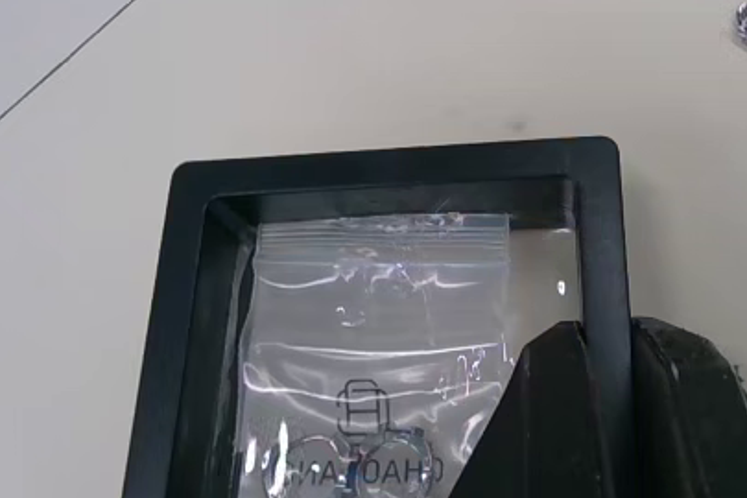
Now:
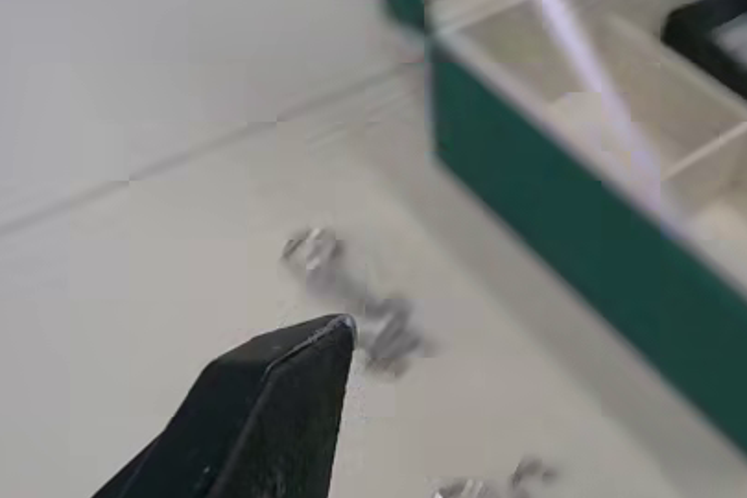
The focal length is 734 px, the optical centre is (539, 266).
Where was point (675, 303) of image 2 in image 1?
out of view
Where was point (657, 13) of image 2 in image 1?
out of view
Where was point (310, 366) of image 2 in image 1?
on the gripper
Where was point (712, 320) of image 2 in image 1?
out of view
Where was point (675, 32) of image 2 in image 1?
out of view
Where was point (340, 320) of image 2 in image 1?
on the gripper
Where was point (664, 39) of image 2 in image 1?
out of view
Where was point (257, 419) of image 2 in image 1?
on the gripper
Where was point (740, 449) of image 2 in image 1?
out of view
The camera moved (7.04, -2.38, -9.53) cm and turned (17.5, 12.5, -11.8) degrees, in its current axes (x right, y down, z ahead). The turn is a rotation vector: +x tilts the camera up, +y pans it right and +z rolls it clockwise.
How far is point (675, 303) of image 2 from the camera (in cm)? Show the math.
Match in image 1: out of view, so can't triangulate
Estimated depth ≈ 21.0 cm
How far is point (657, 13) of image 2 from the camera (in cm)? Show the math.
Match in image 1: out of view, so can't triangulate
Estimated depth ≈ 32.0 cm
